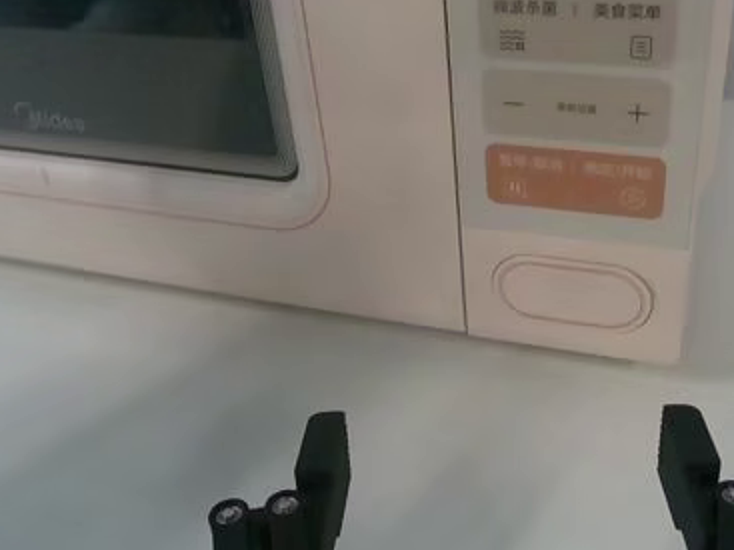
**Question:** What does the button measure lengthwise? Report lengths in centimetres.
**Answer:** ~5.7 centimetres

**Question:** I'd like the real length of the orange key, please. Report lengths in centimetres.
**Answer:** ~5.8 centimetres

**Question:** How far is the orange key from where the picture was taken? Report lengths in centimetres.
**Answer:** ~25.6 centimetres

**Question:** How far does the button seen at (573, 293) sit from the orange key seen at (577, 179)? Report lengths in centimetres.
**Answer:** ~4.7 centimetres

